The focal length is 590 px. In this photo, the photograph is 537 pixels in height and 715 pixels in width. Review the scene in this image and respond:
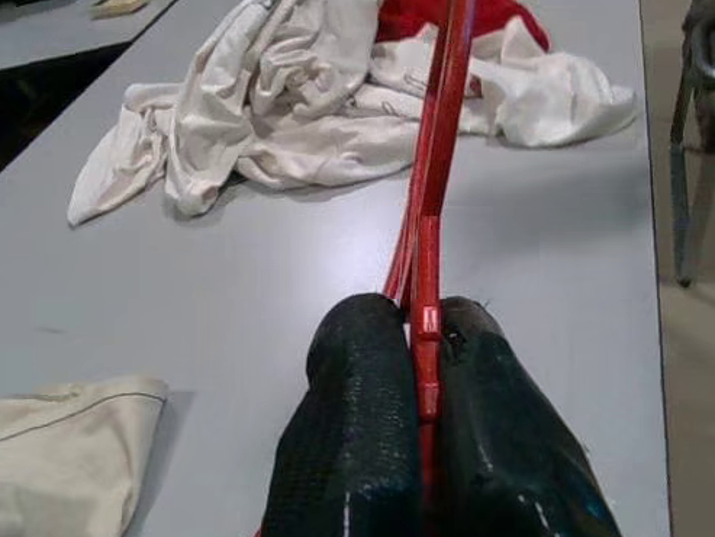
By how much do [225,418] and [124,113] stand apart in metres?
0.45

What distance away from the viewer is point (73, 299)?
48.3cm

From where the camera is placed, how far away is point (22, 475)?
1.183ft

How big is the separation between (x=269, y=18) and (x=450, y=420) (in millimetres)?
523

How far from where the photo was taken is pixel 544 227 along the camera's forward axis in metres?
0.39

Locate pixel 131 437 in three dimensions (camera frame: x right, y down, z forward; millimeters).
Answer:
(-136, 102, 350)

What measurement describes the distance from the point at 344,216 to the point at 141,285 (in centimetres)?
17.2

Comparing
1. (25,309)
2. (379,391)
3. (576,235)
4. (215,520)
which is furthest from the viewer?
(25,309)

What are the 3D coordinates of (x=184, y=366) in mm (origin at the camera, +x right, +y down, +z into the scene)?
(-116, 66, 392)

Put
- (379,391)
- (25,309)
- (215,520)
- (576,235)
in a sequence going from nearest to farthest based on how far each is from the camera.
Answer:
(379,391), (215,520), (576,235), (25,309)

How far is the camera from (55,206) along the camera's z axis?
0.60 metres

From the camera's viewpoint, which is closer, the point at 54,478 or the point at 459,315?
the point at 459,315

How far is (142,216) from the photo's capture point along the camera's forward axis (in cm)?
53.9

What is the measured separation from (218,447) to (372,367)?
299mm

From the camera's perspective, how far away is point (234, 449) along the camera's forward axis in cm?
33.6

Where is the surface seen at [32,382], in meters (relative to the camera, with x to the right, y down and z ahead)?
(-0.236, 0.083, 0.424)

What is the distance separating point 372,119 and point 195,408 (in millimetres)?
273

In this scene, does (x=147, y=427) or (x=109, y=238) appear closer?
(x=147, y=427)

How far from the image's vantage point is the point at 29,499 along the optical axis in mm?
347

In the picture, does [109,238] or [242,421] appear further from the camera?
[109,238]

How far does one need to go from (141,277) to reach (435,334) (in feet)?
1.45

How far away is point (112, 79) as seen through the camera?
2.646ft

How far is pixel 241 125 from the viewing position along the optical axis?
20.53 inches
